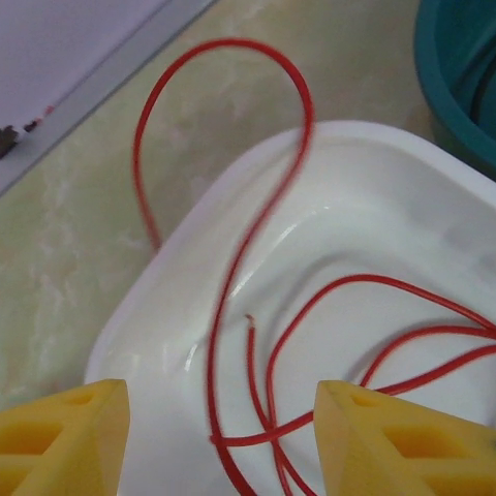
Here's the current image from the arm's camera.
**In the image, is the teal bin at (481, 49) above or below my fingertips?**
above

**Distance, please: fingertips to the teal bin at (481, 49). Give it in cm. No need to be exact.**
17

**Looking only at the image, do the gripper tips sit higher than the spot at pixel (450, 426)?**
yes

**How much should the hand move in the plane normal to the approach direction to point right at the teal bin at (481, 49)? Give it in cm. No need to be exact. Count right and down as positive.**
(10, -6)

